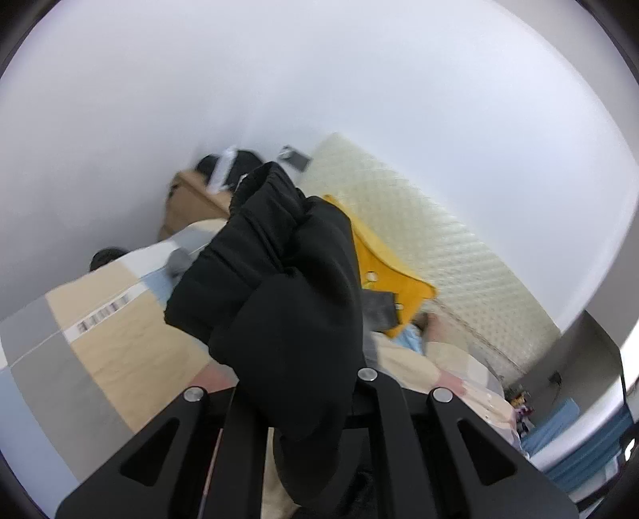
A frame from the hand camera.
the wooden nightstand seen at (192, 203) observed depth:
96.3 cm.
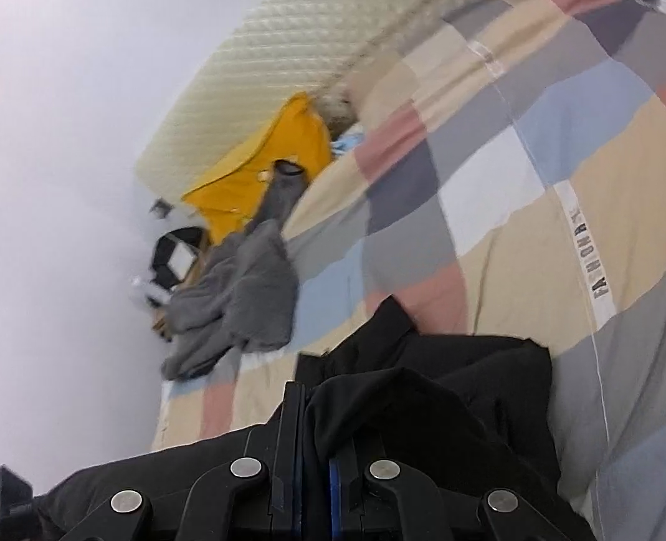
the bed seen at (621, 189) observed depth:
38.9 cm.
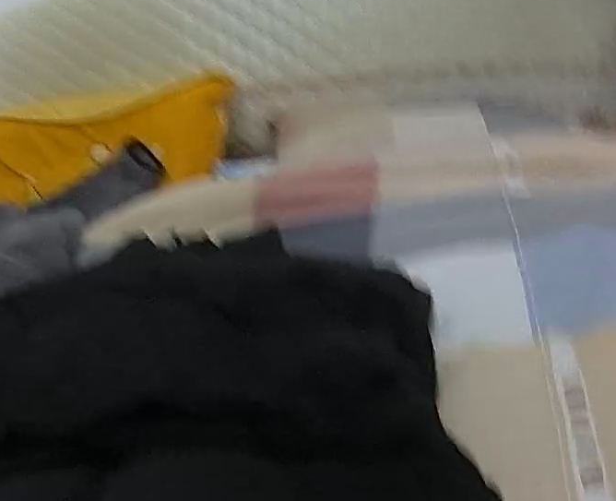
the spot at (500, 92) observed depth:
116.4 cm.
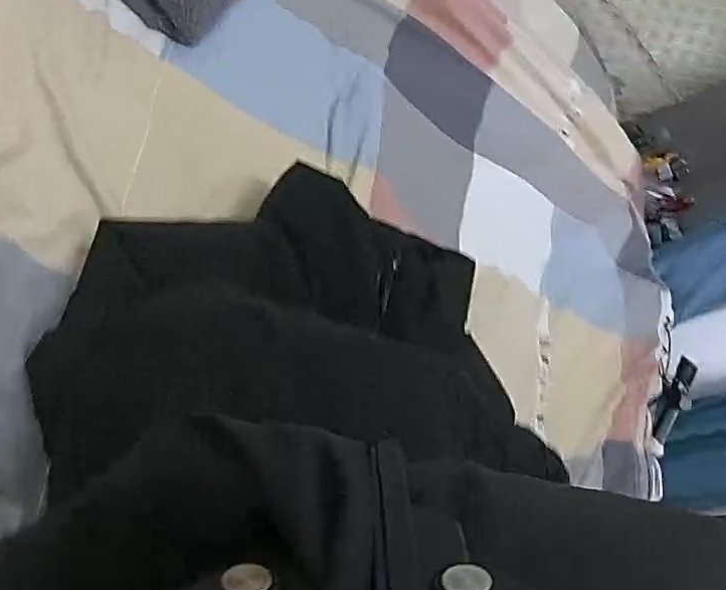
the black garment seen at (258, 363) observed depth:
31.8 cm.
